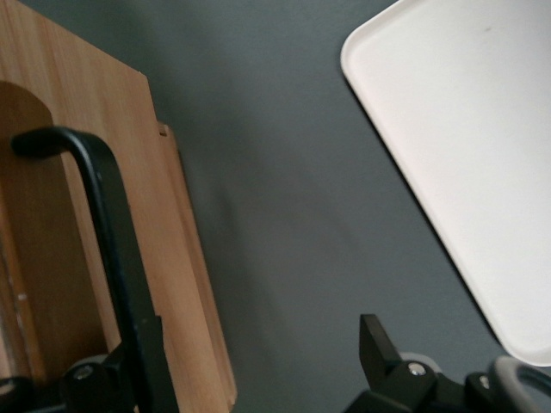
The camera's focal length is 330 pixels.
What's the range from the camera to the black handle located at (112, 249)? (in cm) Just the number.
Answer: 11.2
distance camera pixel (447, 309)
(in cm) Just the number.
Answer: 34.1
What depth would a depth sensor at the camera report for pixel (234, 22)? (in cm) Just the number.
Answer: 37.2
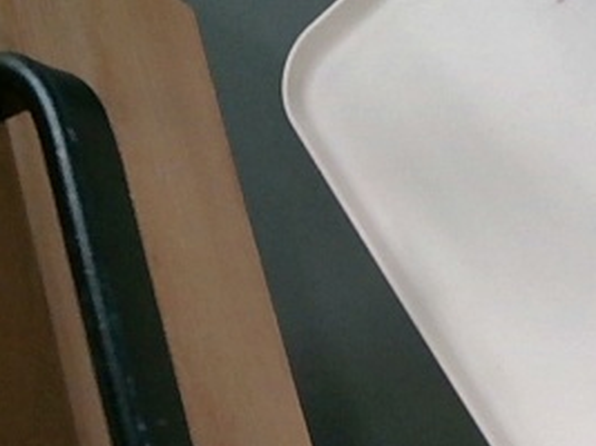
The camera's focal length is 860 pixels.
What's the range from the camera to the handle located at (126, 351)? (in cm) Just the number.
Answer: 14.5
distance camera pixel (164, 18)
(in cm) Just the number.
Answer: 28.1
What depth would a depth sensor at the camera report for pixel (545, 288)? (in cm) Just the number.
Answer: 36.4
